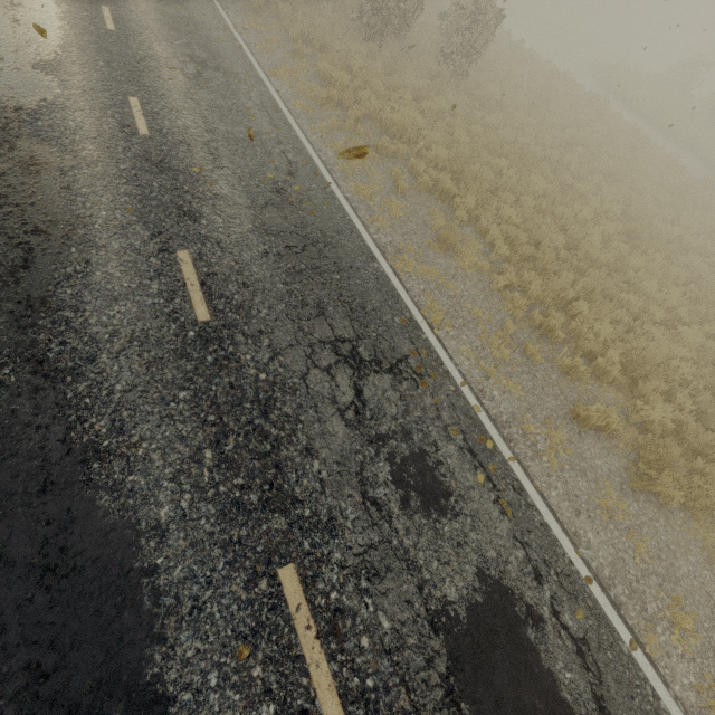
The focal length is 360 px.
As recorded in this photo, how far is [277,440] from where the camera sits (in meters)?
4.61

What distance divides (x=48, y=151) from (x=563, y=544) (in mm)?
10599

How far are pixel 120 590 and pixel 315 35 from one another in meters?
17.0

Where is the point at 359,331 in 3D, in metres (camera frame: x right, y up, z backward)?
(0.03, 0.44, -6.05)

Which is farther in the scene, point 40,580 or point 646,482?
point 646,482

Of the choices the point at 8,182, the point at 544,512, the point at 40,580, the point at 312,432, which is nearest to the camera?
the point at 40,580

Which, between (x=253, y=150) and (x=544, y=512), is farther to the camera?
(x=253, y=150)

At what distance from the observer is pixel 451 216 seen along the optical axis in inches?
369

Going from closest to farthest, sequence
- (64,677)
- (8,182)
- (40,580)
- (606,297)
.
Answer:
(64,677) → (40,580) → (8,182) → (606,297)

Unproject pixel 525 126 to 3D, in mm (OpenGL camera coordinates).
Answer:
(6728, 9231, -14305)

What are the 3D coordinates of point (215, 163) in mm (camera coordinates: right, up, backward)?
(-2968, 4039, -7449)

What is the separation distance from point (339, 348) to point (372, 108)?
30.7 ft

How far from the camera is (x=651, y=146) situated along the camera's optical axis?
1728 centimetres

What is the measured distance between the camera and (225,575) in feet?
12.1

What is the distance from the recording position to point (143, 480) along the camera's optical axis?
3977 millimetres

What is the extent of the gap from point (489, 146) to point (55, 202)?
1214 centimetres

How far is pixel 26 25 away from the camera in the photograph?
8.48m

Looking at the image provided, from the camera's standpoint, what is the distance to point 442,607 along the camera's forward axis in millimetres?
4078

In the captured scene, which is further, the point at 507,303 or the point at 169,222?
the point at 507,303

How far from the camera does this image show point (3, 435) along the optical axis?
3902 mm

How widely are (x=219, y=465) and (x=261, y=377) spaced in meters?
1.31

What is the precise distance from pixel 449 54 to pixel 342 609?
19.6 metres

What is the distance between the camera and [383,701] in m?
3.49
